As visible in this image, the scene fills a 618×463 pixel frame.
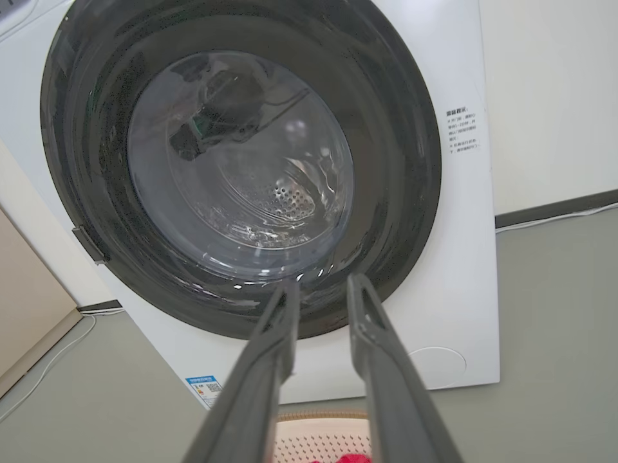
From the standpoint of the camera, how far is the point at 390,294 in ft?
1.443

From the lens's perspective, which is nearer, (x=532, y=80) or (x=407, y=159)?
(x=407, y=159)

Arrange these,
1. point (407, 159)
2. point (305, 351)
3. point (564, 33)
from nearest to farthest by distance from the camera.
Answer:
1. point (407, 159)
2. point (305, 351)
3. point (564, 33)

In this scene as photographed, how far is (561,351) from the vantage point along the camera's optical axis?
53.6cm

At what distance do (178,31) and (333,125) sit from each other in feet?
0.622

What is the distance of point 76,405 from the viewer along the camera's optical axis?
35.26 inches

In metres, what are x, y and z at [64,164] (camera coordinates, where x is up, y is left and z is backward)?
(0.089, 0.325, -0.433)

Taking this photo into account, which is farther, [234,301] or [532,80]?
[532,80]

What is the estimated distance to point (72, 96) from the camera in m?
0.391

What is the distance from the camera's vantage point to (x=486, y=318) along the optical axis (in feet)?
1.523

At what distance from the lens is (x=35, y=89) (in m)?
0.417

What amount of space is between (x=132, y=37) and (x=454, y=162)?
38.4cm

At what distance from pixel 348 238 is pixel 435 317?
0.196 meters

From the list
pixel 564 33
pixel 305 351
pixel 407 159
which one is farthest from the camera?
pixel 564 33

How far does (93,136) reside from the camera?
42.0cm

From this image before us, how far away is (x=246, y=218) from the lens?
48.3cm

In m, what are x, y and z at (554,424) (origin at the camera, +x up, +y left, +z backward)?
(-0.293, -0.375, -0.436)

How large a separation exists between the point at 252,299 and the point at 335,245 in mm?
154

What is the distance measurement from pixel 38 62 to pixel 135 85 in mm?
131

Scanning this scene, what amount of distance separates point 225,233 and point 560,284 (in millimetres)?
734

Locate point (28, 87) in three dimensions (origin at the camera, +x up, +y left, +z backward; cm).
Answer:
(18.5, 35.9, -41.8)

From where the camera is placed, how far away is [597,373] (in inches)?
18.84
